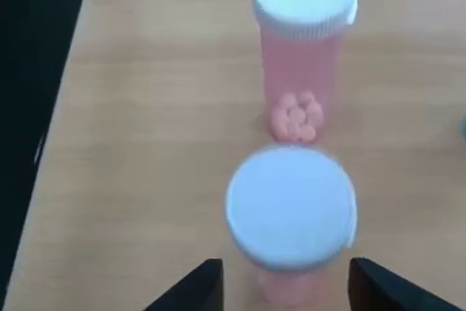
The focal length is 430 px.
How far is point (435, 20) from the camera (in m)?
0.180
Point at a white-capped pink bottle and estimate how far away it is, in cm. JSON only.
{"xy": [290, 238], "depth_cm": 8.2}
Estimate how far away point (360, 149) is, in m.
0.157
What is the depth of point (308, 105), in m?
0.140
